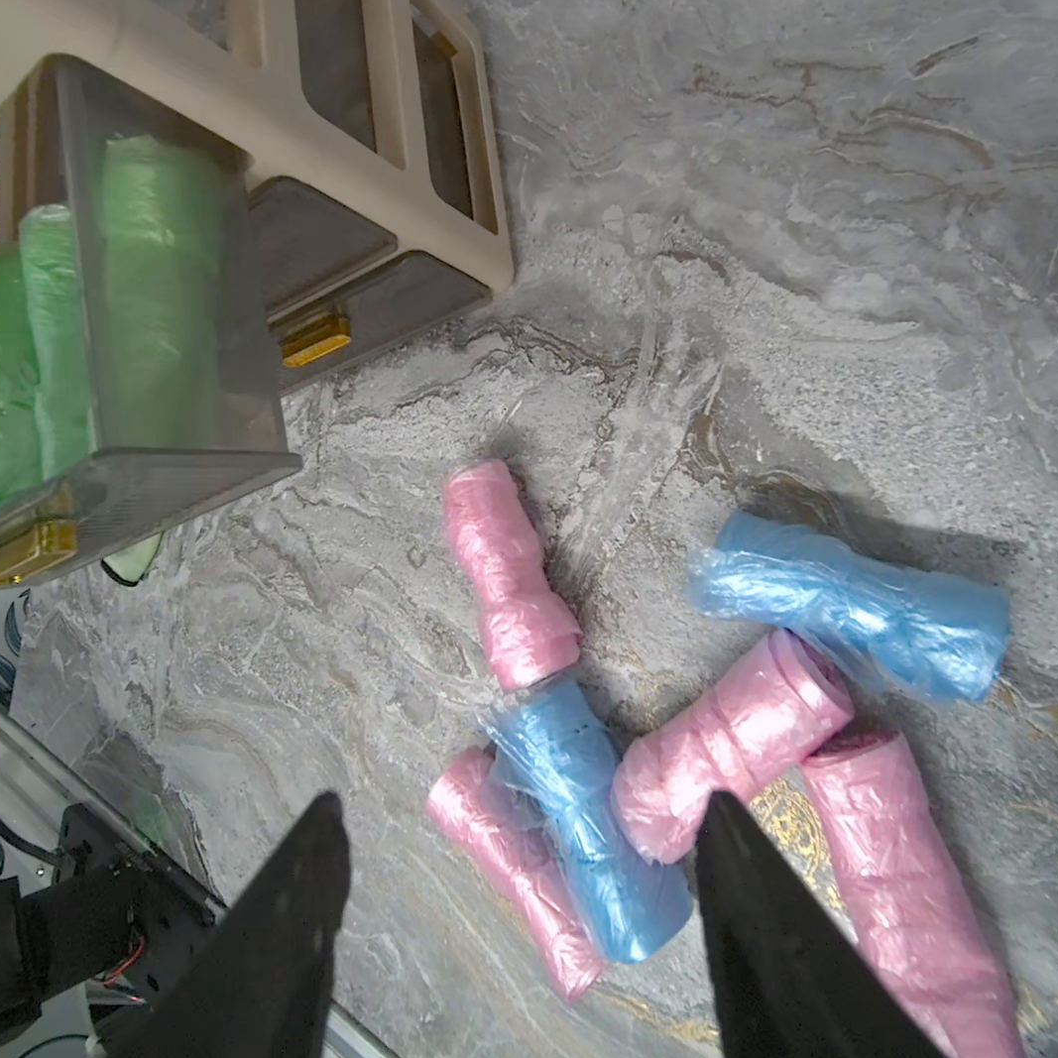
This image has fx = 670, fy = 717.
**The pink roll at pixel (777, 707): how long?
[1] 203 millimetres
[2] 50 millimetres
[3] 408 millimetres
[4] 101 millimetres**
[4] 101 millimetres

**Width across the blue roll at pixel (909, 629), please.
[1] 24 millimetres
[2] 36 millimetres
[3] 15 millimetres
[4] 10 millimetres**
[2] 36 millimetres

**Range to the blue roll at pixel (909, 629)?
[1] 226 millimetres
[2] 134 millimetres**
[1] 226 millimetres

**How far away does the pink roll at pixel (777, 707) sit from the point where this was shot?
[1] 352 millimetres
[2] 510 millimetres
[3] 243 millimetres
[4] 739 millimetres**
[3] 243 millimetres

